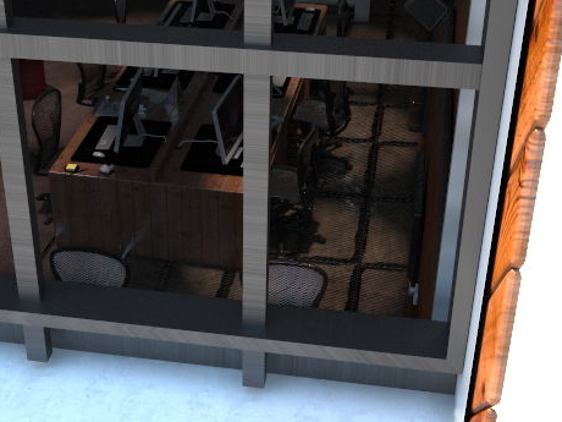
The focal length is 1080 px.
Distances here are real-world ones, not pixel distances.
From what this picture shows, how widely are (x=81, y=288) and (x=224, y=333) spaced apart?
45 centimetres

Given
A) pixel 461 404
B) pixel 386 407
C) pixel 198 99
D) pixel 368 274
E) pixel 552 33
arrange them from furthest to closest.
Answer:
pixel 198 99 > pixel 368 274 > pixel 386 407 > pixel 461 404 > pixel 552 33

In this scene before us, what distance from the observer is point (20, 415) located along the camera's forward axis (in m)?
2.89

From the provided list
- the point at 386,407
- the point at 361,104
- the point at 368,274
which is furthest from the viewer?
the point at 361,104

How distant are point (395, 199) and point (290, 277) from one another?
2.94 m

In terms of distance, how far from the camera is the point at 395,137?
36.2 ft

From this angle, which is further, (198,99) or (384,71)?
(198,99)

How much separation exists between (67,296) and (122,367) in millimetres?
281

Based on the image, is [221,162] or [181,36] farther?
[221,162]

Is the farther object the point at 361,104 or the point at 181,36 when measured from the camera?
the point at 361,104

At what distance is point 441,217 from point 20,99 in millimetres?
2109

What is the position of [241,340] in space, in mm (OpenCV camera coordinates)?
(-104, 338, 2824)

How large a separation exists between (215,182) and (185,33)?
6251mm

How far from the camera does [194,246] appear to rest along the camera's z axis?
896cm

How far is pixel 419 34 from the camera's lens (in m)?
10.6

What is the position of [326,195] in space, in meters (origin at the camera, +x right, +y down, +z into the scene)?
(0.42, -0.15, 10.04)

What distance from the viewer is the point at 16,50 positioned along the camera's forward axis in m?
2.50

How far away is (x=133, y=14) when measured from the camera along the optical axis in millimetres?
13711

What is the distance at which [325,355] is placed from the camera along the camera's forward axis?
9.22 feet

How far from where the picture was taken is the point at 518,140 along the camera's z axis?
213 centimetres

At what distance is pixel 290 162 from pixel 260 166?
796 cm

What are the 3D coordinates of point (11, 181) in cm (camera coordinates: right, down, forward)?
(-69, -8, 273)

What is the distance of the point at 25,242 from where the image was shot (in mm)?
2821
